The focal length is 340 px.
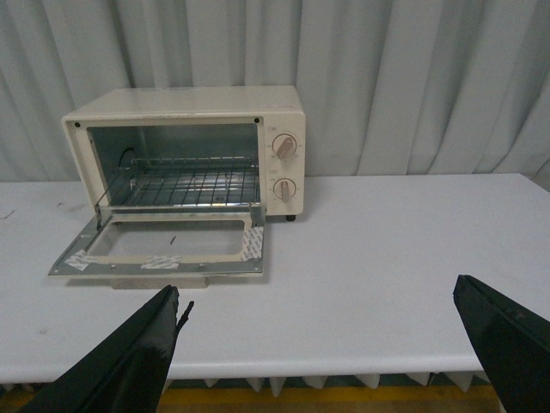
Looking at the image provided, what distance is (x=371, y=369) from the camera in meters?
0.366

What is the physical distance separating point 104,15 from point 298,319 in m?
0.582

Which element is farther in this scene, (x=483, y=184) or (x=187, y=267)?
(x=483, y=184)

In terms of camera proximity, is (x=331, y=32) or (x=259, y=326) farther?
(x=331, y=32)

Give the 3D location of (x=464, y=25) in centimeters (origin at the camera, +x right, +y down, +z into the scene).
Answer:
(34.4, -33.7, 61.7)

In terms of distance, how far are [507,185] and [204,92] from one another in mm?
682

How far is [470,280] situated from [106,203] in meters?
0.581

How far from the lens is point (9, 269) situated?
50.5 cm

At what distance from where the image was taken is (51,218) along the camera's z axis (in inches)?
24.88

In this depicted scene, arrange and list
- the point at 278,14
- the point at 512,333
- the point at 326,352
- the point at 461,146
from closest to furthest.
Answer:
the point at 512,333, the point at 326,352, the point at 278,14, the point at 461,146

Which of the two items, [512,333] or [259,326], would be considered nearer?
[512,333]

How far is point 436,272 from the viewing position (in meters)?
0.501

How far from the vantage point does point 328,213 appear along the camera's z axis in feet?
2.143

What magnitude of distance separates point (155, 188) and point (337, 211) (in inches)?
13.72

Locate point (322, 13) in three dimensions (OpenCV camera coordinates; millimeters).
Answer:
(80, -338, 583)

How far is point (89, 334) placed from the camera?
0.405m

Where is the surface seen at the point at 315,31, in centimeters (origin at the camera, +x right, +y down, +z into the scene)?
(7.1, -31.6, 60.0)

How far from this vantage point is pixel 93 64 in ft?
2.024

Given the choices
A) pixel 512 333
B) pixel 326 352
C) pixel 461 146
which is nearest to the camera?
pixel 512 333

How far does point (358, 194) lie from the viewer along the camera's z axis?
726 millimetres

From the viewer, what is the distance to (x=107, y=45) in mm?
601

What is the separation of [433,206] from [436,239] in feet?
0.410

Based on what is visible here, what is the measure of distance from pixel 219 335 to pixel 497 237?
0.488m
